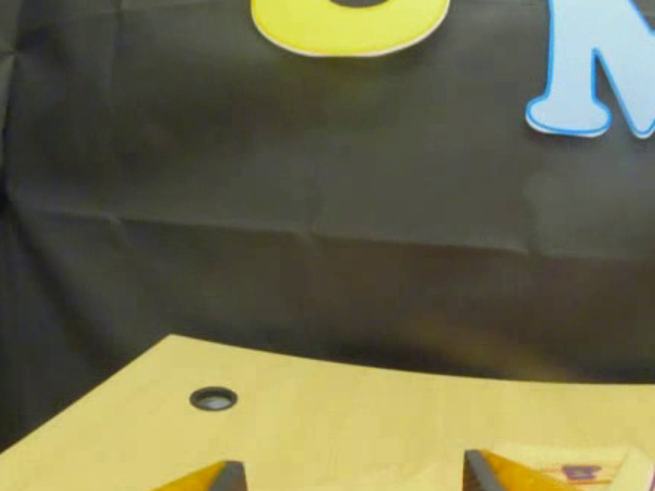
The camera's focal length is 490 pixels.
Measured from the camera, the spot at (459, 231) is 25.1 in away.
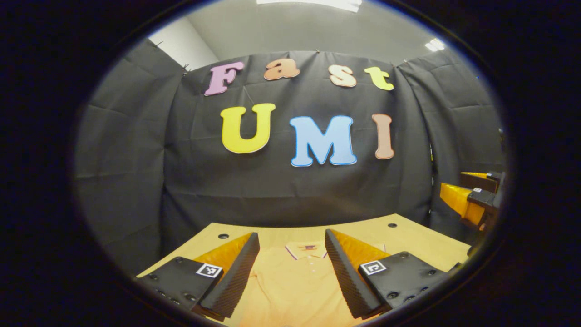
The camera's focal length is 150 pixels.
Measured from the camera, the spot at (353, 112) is 31.1 in away.
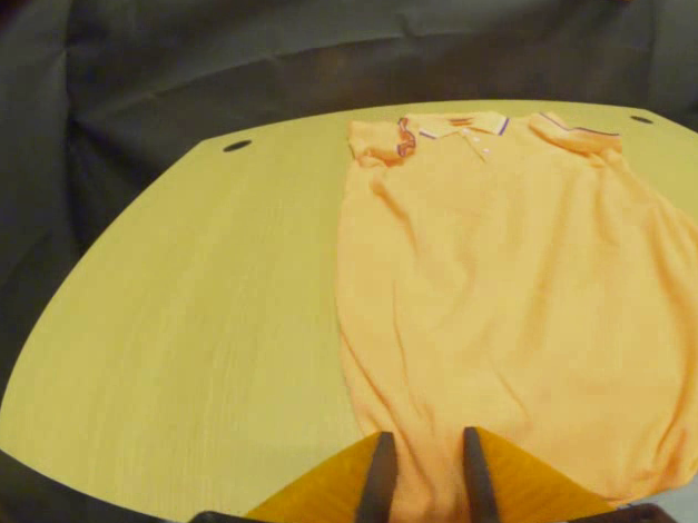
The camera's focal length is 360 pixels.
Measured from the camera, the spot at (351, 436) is 6.3 in away.
